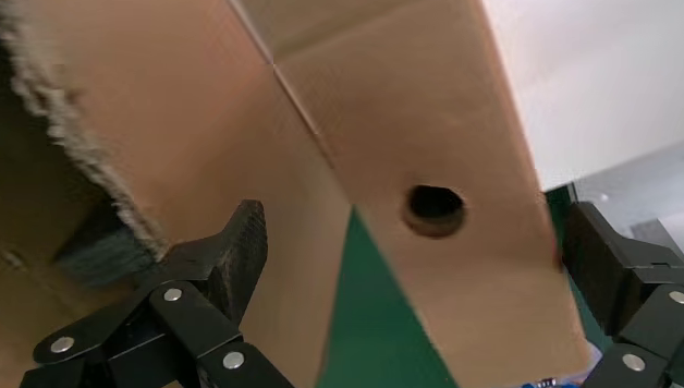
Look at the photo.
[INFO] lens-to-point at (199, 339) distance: 9.5 cm
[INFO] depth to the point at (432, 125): 12.4 cm
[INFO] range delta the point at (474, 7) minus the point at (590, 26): -19.0 cm
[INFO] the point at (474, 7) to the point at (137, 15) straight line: 19.6 cm
